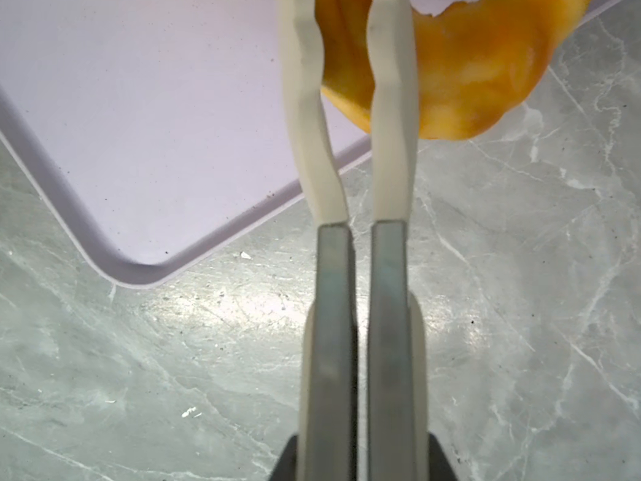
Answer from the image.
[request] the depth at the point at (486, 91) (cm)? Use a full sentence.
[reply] From the viewpoint of this photo, the point at (486, 91) is 11.9 centimetres away.
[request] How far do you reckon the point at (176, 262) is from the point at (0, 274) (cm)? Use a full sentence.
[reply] As the crow flies, the point at (176, 262) to the point at (0, 274) is 11.9 centimetres.
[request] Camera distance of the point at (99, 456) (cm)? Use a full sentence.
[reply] The point at (99, 456) sits 31.3 centimetres from the camera.
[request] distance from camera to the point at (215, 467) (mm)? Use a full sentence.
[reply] The point at (215, 467) sits 300 millimetres from the camera.
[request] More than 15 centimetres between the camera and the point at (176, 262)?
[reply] yes
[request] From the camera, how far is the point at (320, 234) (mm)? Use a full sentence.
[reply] The z-distance from the camera to the point at (320, 234) is 90 millimetres.
